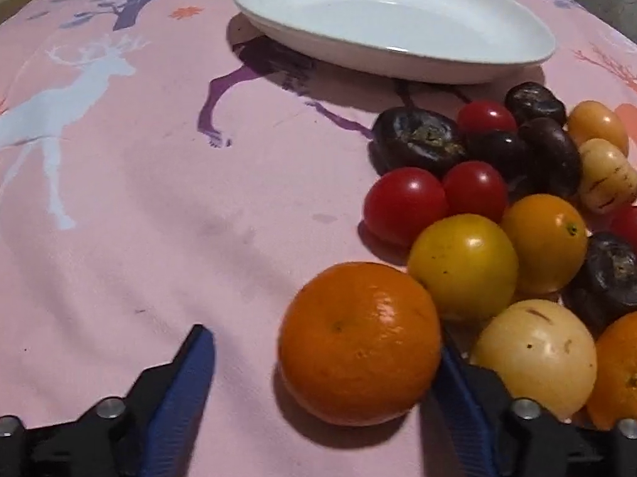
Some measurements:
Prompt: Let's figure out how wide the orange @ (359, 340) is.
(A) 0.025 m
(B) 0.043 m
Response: (B) 0.043 m

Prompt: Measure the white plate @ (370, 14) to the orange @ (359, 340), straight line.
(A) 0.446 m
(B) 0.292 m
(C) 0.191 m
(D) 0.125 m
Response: (B) 0.292 m

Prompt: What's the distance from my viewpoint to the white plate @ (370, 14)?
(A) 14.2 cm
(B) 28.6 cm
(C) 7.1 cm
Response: (B) 28.6 cm

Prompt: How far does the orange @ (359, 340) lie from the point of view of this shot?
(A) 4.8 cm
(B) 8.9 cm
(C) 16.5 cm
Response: (B) 8.9 cm

